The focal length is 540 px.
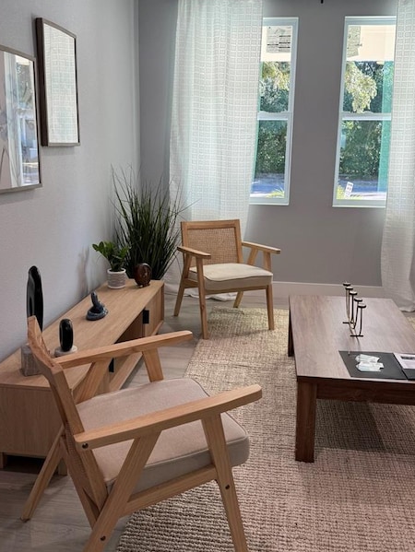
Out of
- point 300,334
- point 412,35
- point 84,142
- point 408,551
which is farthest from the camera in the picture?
point 412,35

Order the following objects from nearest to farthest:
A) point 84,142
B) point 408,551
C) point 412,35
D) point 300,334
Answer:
point 408,551 → point 300,334 → point 84,142 → point 412,35

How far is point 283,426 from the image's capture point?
257 cm

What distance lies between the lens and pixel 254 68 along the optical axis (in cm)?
421

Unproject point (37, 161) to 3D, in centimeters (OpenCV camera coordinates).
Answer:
(-84, -56, 263)

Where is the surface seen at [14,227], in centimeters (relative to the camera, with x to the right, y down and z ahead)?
(-89, -23, 248)

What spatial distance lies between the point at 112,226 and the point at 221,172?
3.38 feet

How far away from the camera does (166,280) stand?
4.69 metres

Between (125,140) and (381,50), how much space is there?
2.18 m

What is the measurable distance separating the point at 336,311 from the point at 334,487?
1.16 meters

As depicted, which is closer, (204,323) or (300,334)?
(300,334)

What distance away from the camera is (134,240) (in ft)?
12.5

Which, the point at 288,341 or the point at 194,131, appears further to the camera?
the point at 194,131

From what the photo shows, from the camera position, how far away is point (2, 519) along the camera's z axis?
1944 mm

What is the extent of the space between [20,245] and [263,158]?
8.39 ft

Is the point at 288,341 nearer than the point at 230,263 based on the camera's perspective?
Yes

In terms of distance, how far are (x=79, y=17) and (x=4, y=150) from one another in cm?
131

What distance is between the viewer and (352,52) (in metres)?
4.26

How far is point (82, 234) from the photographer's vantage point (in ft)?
11.1

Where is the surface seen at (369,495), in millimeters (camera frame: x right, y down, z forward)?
(615, 832, 2072)

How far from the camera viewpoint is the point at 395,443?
2427 millimetres

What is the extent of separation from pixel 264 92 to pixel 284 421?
287 centimetres

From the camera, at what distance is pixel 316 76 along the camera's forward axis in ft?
14.0
